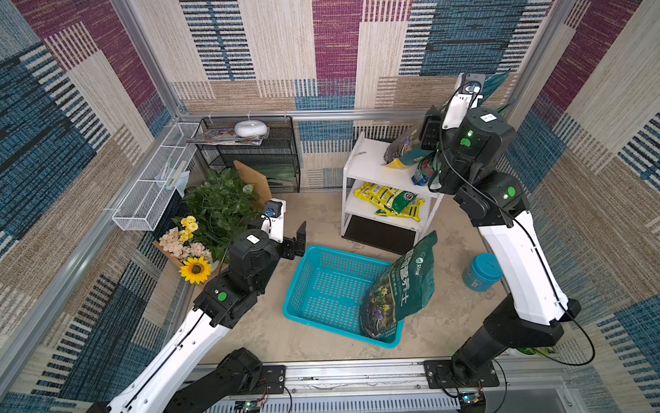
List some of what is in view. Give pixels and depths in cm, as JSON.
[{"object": "yellow green fertilizer bag", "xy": [382, 196], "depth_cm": 88.6}, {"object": "black mesh rack", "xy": [277, 158], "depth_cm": 112.9}, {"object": "green leafy plant", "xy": [220, 205], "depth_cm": 83.8}, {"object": "teal plastic basket", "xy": [326, 287], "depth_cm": 92.8}, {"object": "pink and yellow flower bouquet", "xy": [178, 241], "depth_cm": 75.3}, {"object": "yellow sunflower", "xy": [195, 270], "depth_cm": 71.2}]
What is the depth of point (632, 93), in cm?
56.8
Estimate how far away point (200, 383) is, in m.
0.548
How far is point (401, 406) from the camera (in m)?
0.710
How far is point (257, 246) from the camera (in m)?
0.459
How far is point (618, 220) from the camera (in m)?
0.607
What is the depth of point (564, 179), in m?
0.741
